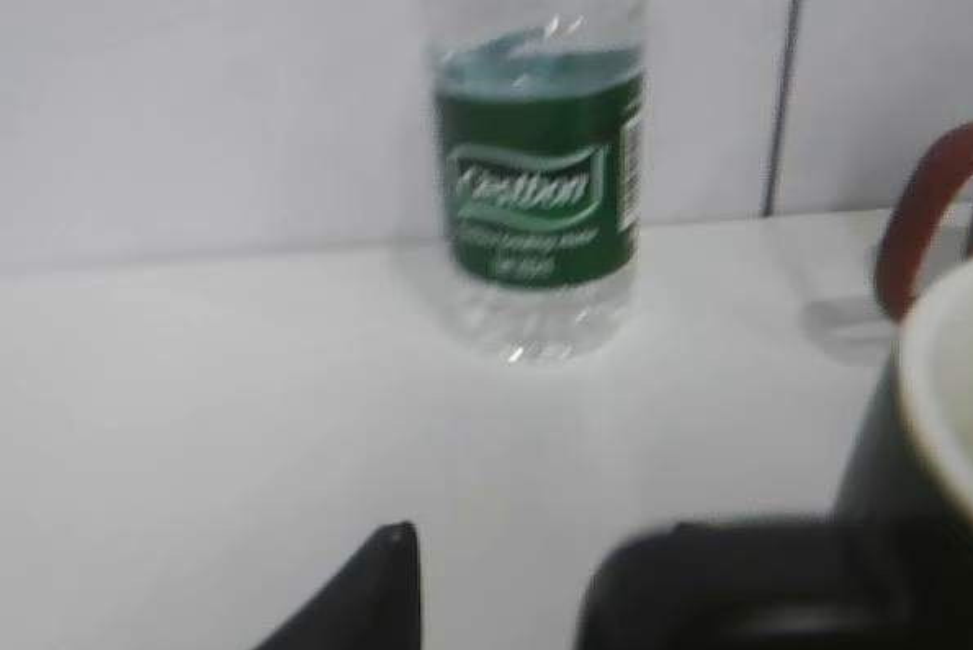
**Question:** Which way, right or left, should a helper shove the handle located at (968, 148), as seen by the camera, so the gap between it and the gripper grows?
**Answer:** right

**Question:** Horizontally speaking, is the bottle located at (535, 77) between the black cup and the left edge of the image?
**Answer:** yes

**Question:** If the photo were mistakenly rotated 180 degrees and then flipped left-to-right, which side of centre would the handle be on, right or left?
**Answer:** right

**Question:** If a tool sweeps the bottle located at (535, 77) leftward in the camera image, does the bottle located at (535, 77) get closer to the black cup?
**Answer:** no

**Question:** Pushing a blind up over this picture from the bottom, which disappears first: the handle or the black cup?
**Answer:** the black cup

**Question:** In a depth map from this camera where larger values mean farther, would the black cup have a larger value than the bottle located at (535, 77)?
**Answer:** no

